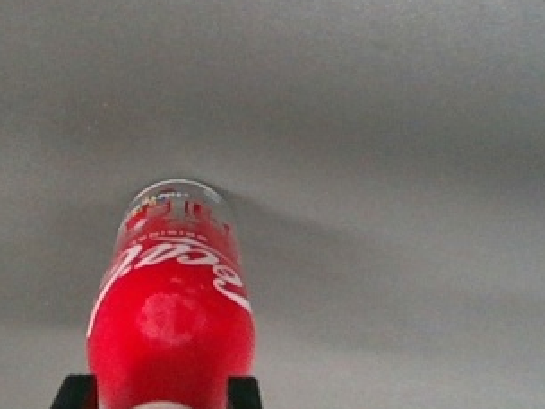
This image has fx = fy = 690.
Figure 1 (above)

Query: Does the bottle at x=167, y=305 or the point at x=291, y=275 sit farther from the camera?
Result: the point at x=291, y=275
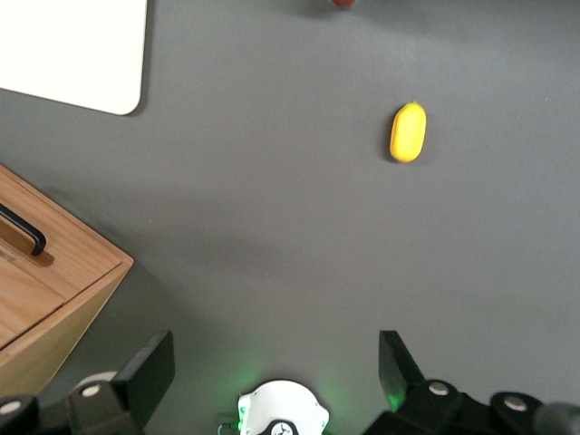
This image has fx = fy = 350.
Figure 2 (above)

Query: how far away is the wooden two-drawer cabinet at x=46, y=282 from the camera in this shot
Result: 18.8 in
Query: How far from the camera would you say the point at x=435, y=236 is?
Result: 23.4 in
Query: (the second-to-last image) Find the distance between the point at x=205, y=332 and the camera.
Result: 6.9 in
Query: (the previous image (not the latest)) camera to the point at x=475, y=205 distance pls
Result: 12.7 in
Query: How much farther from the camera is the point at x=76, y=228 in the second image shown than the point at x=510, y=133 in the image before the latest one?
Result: 10.7 in
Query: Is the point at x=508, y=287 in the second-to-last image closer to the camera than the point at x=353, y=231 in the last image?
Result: yes
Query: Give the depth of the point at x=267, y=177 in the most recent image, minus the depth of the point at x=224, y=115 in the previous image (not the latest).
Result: 10.7 in
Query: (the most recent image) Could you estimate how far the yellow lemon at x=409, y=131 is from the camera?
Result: 19.6 in
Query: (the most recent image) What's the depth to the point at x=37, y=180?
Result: 23.5 in
